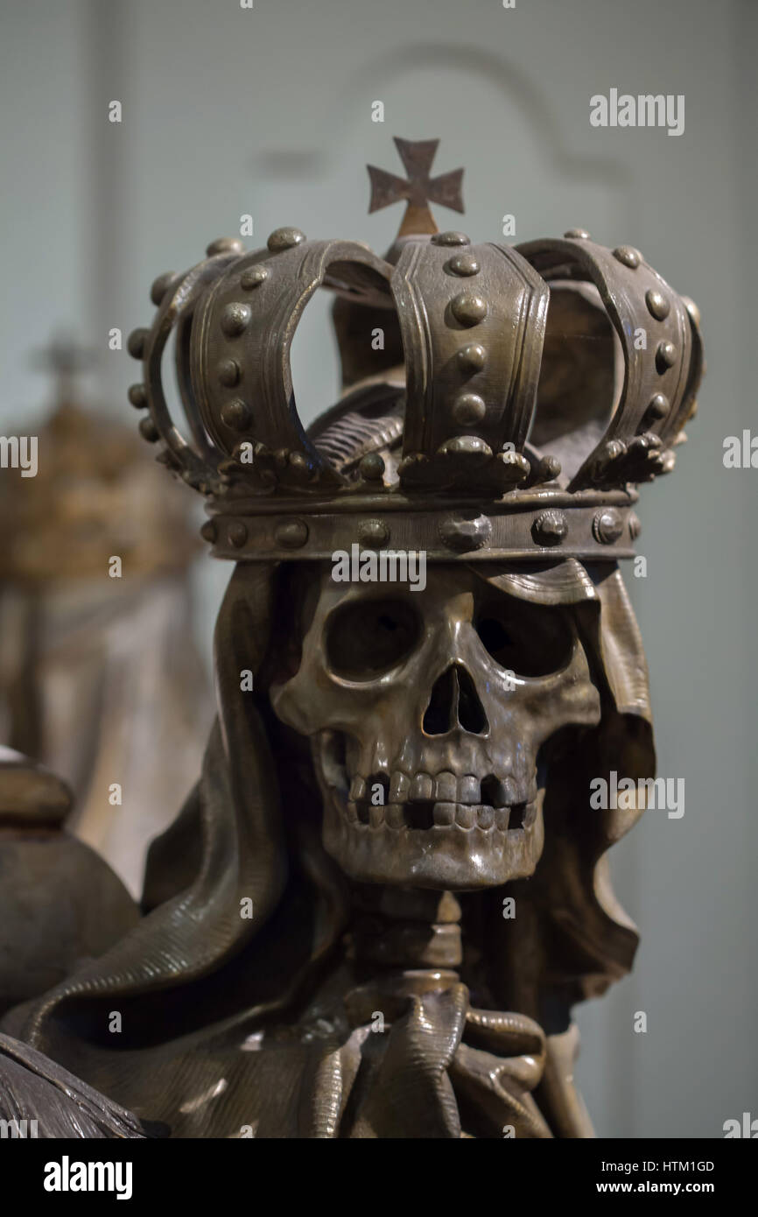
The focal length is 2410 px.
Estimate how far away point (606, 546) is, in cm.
126.8
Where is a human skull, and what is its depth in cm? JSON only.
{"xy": [433, 726], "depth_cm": 122.7}
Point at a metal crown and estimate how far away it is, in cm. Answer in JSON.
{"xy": [460, 403], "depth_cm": 117.6}
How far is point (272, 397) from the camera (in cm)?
120.7
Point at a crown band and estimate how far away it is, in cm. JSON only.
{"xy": [432, 528], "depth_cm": 121.7}
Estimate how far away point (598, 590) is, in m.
1.27
